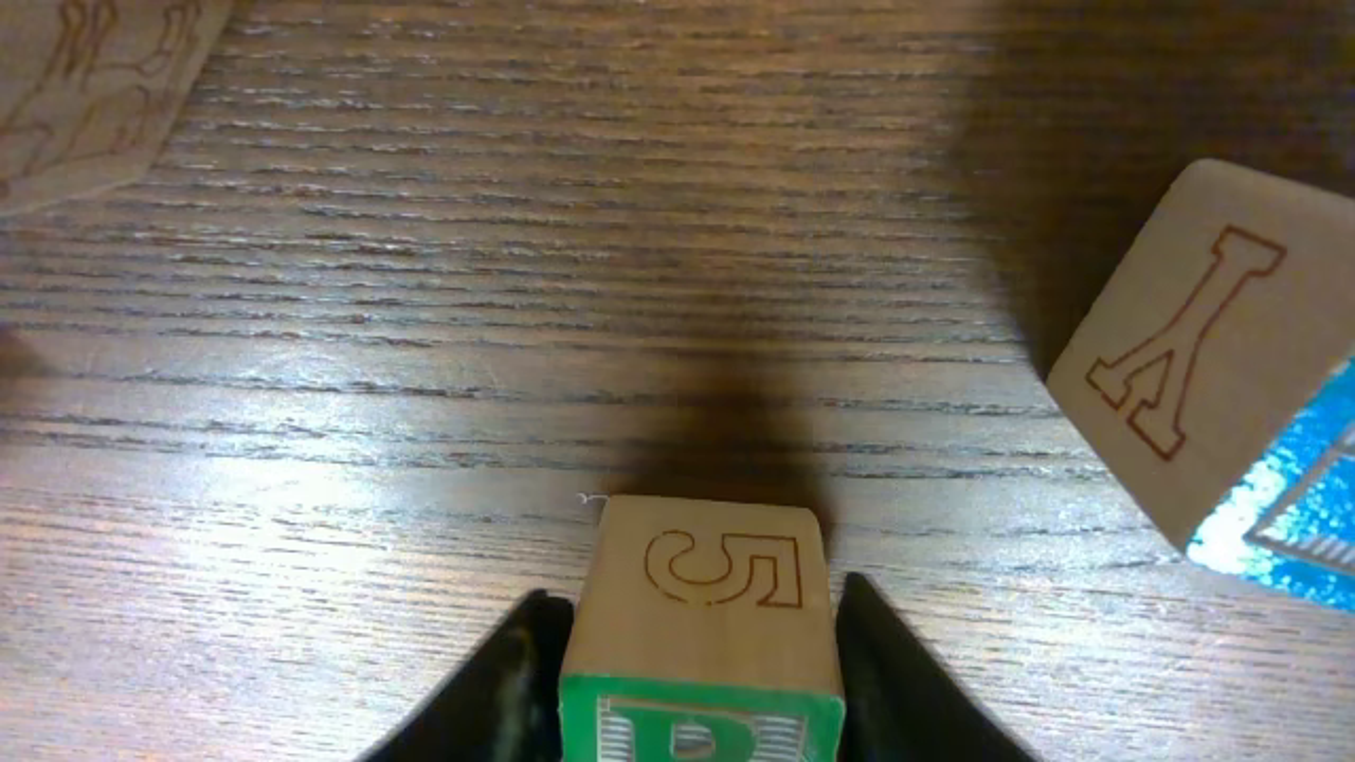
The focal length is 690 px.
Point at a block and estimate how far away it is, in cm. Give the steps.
Location: (699, 676)
Endpoints: (574, 628), (833, 628)
Size in the image = 833 - 574 = 259 px
Real size ≈ 2.9 cm
Distance = focal length × real size / size in the image = 690 × 2.9 / 259 = 7.7 cm
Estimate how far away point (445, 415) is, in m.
0.096
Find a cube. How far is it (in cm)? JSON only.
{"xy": [100, 56], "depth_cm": 6.5}
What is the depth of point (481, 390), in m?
0.094
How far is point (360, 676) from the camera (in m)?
0.123
